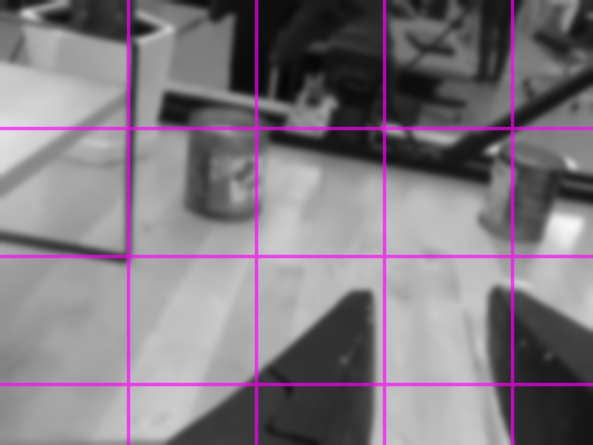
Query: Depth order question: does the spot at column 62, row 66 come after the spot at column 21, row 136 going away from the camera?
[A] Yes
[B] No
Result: A
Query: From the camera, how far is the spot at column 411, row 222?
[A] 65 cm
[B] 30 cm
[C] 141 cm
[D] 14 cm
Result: A
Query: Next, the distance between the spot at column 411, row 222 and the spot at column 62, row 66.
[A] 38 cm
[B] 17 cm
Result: A
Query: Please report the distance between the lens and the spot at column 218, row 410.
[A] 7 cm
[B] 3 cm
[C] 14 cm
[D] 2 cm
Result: A
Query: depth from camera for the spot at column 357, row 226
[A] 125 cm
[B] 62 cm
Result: B
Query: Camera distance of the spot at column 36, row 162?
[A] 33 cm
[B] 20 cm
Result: A
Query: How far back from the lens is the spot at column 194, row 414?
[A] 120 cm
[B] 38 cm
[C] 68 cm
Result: B
